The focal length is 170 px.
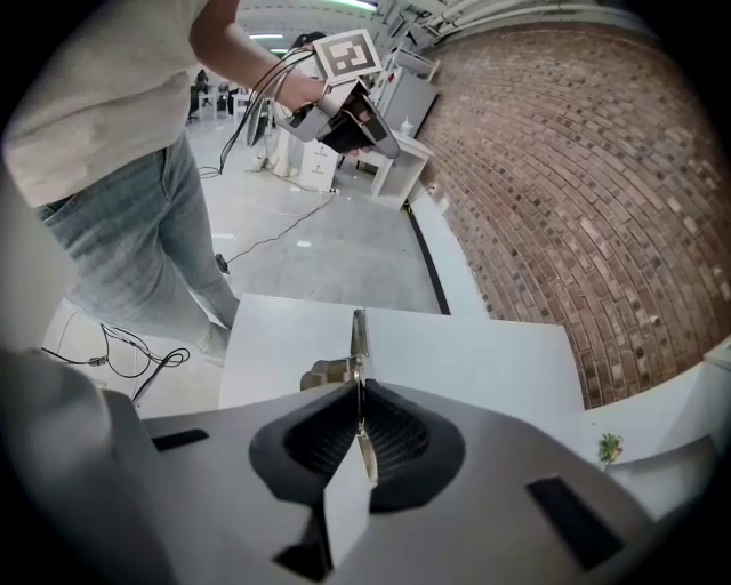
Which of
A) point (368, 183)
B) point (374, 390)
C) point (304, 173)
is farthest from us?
point (368, 183)

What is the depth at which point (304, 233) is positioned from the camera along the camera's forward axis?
1.242 m

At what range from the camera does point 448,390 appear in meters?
0.183

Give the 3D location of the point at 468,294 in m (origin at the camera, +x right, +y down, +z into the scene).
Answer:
(0.729, -0.026, 1.088)

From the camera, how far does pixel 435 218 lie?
1.471 m

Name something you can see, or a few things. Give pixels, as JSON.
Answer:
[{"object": "metal clip", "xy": [356, 335]}]

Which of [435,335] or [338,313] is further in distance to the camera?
[435,335]

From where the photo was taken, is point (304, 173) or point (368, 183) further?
point (368, 183)

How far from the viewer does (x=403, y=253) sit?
1490mm

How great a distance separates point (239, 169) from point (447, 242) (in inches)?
91.85

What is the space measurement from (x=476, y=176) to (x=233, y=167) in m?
2.486

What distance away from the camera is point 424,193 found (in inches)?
64.46

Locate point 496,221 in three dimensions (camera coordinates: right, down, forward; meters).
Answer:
(0.861, -0.500, 0.904)

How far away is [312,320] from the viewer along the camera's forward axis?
17.7cm

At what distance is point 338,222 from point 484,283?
1.233 meters

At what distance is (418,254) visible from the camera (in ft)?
5.102

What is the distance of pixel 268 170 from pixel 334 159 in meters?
0.839

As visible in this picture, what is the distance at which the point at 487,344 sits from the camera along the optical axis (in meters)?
0.245
